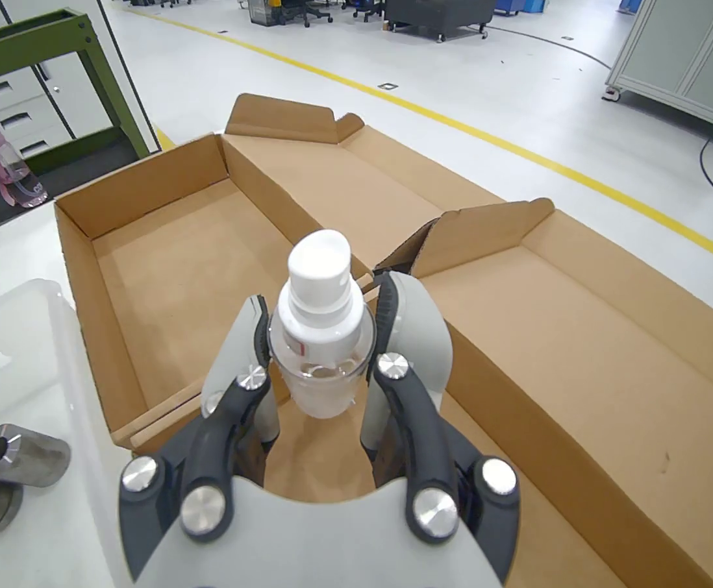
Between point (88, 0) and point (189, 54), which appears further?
point (189, 54)

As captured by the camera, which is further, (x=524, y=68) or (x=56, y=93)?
(x=524, y=68)

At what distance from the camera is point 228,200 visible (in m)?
0.410

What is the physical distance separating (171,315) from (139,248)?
122mm

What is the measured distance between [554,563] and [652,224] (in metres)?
1.680

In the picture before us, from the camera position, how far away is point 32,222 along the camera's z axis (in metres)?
0.402

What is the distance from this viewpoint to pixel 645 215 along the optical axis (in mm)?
1366

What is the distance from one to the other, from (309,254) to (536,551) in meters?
0.250

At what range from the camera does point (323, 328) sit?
0.300 ft

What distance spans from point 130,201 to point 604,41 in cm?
496.2

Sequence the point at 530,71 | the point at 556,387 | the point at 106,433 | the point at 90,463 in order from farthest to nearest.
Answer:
the point at 530,71
the point at 556,387
the point at 106,433
the point at 90,463

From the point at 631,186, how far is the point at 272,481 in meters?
2.007

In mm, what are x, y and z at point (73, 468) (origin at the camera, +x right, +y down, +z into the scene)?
(-231, 143, 222)

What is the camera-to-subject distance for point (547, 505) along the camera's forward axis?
0.213m

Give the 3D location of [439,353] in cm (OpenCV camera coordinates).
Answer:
(2.6, 1.9, 10.3)

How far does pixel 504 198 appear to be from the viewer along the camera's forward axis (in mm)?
1390

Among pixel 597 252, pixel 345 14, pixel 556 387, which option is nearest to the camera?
pixel 556 387

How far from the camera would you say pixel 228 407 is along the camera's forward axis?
0.076m

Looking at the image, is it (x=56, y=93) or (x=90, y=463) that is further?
(x=56, y=93)

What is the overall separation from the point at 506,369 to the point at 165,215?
0.429 m

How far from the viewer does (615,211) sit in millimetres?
1371

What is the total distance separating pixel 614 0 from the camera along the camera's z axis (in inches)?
190.47

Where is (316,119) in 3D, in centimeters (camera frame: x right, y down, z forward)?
(-6.4, -27.0, 47.2)
